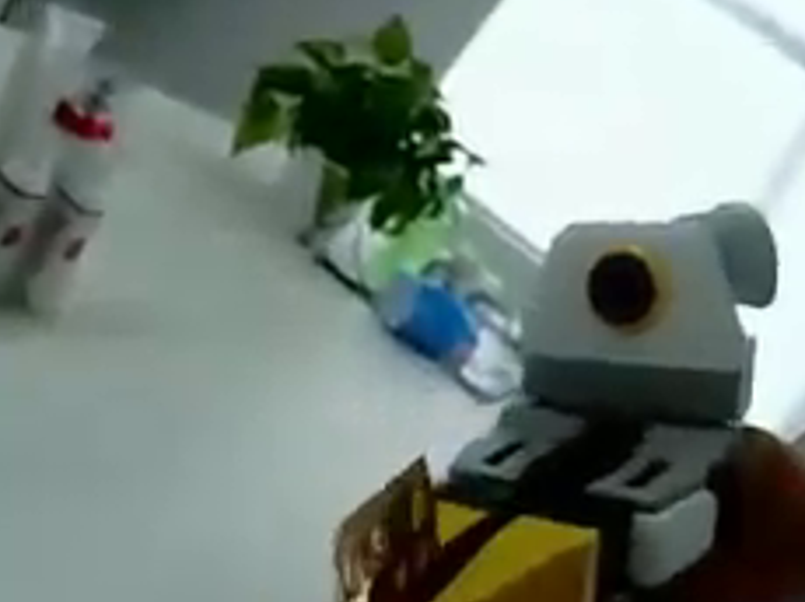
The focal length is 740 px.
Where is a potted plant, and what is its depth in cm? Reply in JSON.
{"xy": [365, 110], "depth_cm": 109.0}
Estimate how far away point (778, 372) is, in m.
2.074
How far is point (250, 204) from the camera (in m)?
1.130
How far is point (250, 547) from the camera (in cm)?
40.6
